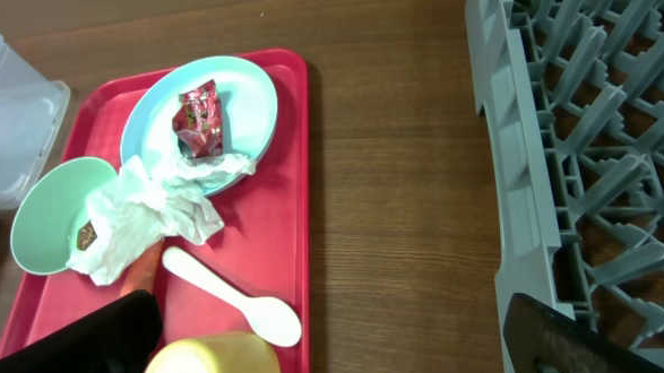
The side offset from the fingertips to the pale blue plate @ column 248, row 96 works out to 9 centimetres to the left.
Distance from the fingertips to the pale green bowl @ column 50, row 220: 40 centimetres.
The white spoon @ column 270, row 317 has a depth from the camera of 30 centimetres.
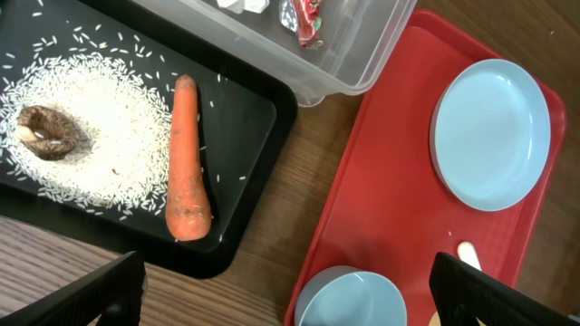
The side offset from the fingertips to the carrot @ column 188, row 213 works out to 9 centimetres to the left.
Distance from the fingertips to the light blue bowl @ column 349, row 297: 27 centimetres.
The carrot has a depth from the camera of 24 centimetres.
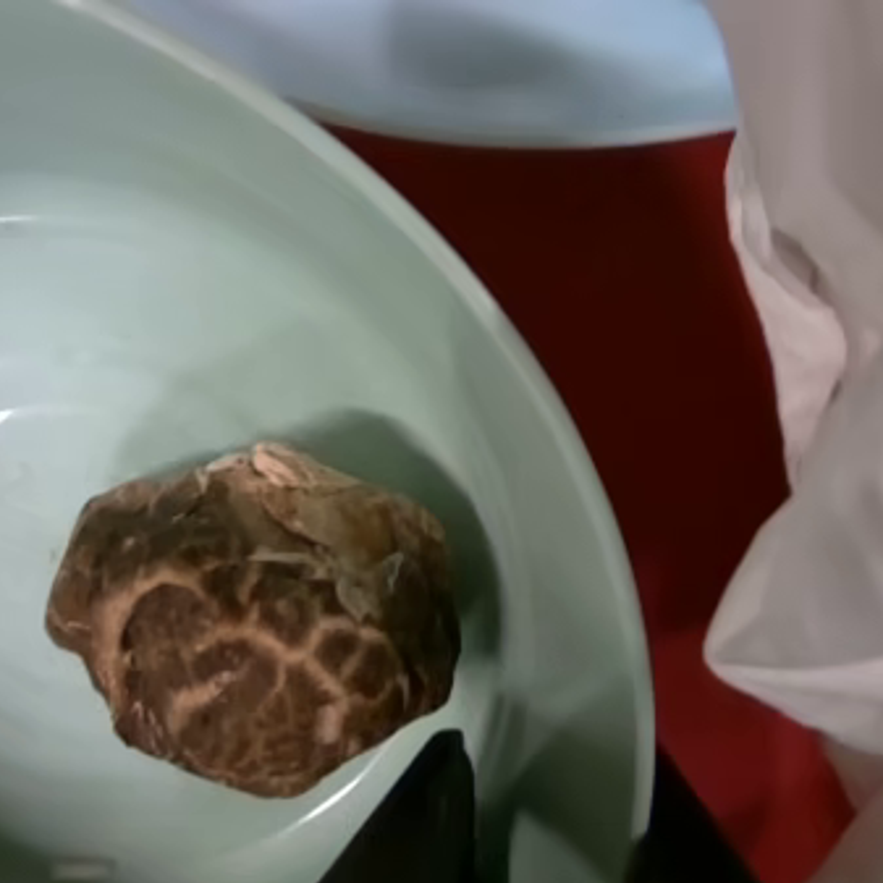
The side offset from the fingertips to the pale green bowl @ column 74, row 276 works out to 6 centimetres to the left.
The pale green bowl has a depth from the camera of 10 centimetres.
